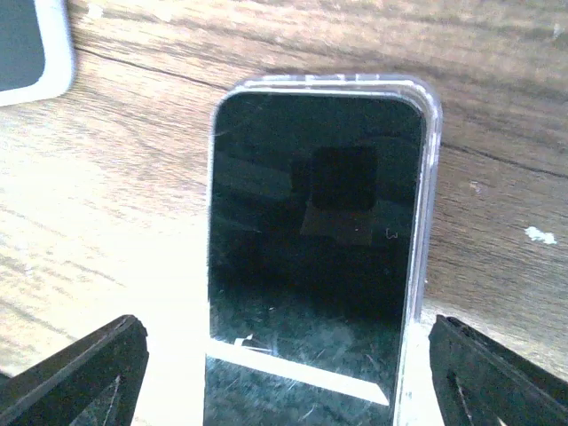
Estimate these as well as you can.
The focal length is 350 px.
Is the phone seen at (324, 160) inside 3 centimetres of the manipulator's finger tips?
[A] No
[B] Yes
[A] No
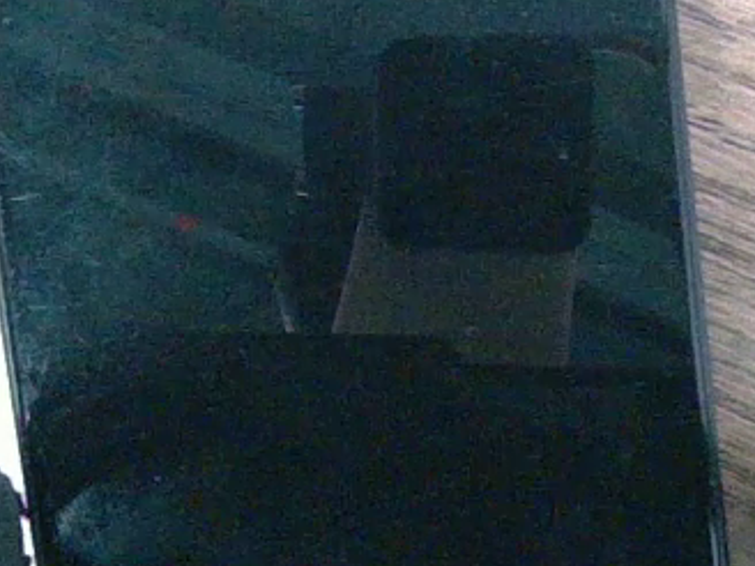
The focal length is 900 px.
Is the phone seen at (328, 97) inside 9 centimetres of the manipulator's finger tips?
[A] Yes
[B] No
[A] Yes
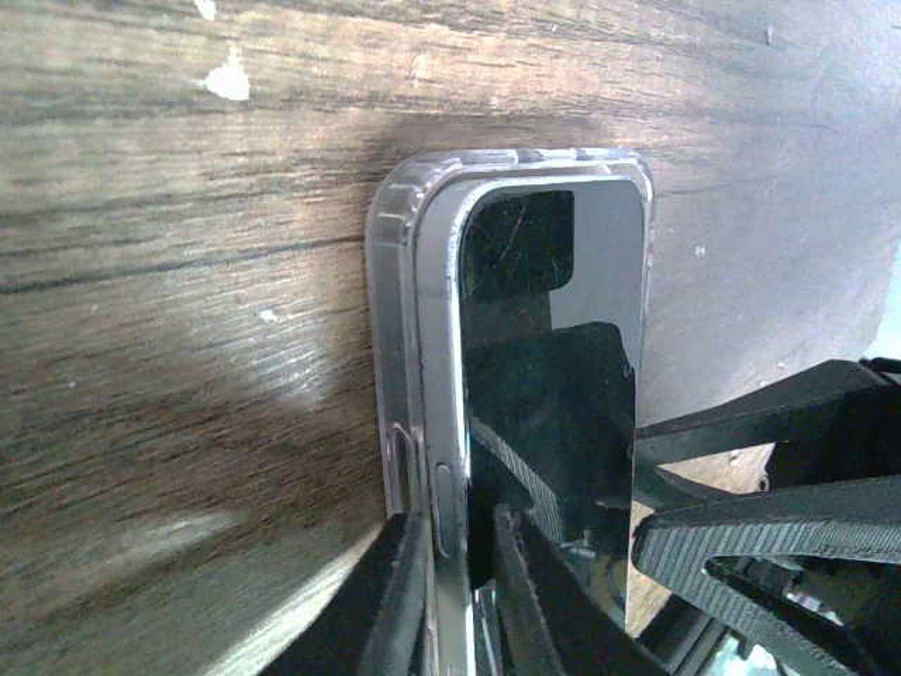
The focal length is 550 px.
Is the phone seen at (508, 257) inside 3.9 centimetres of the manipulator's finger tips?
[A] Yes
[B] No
[B] No
